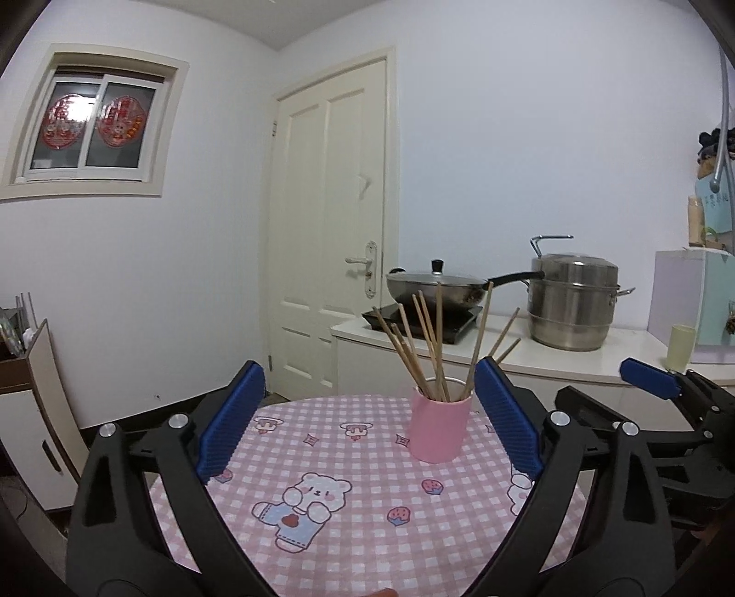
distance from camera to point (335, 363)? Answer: Around 0.795 meters
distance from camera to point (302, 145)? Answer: Around 1.472 meters
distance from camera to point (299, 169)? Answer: Around 1.494 meters
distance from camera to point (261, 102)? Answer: Around 1.568 meters
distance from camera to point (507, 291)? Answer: Around 0.981 meters
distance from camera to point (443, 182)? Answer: Around 1.076 meters
